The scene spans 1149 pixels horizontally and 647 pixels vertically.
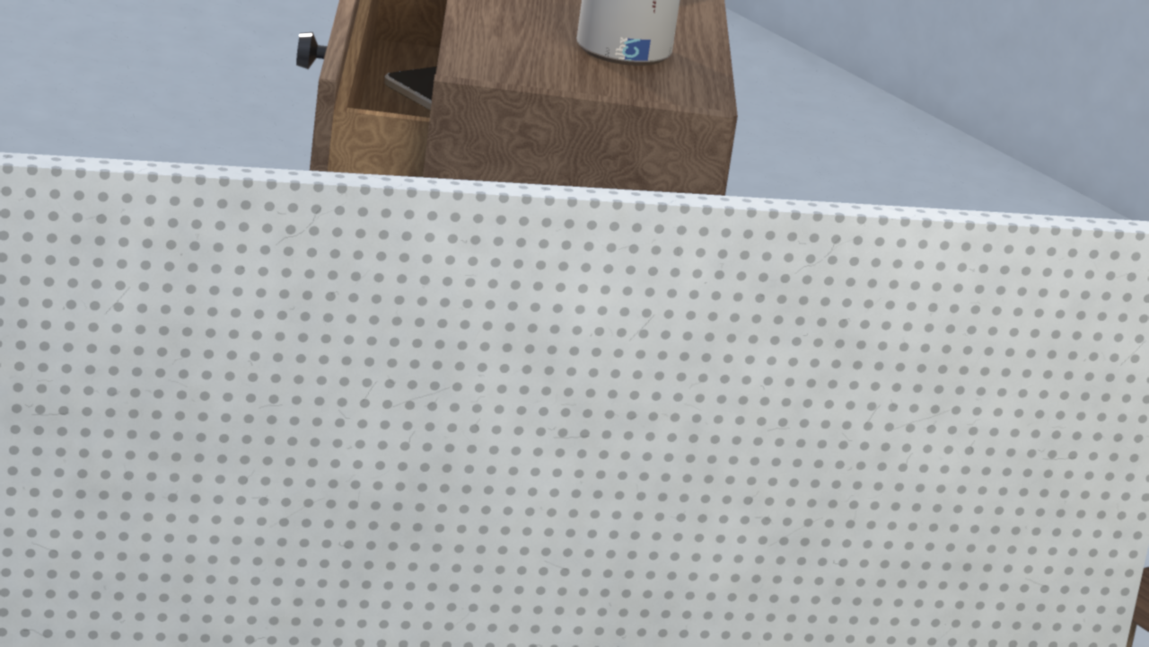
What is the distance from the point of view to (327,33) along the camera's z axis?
614.4 centimetres

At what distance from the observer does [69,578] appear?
6.084 ft

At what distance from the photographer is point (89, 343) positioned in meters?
1.80

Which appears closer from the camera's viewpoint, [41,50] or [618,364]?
[618,364]

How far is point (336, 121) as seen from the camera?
82.99 inches

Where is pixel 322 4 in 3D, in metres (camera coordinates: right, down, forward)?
(-0.500, -0.634, 6.309)

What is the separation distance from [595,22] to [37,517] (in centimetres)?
55.1

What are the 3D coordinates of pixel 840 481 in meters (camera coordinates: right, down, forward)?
(0.160, 0.095, 1.913)

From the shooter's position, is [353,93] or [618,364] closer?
[618,364]

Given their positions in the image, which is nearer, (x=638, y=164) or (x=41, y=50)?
(x=638, y=164)

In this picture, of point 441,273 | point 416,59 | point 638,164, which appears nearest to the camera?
point 441,273

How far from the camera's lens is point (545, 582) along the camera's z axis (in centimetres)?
190.8

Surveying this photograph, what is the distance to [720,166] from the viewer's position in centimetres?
209.6

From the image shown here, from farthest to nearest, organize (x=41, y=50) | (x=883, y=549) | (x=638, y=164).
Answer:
(x=41, y=50) → (x=638, y=164) → (x=883, y=549)

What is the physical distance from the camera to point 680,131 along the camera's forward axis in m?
2.09

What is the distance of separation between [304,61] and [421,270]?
1.745ft

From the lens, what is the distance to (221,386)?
182.0cm

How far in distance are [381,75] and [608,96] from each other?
40.6cm

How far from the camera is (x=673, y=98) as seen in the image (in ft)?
6.91

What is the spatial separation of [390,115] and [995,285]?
45.3 centimetres

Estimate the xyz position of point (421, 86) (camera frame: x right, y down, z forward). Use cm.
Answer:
(-11.6, -18.0, 241.7)

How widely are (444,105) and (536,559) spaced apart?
1.121 feet

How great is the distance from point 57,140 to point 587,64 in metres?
3.41
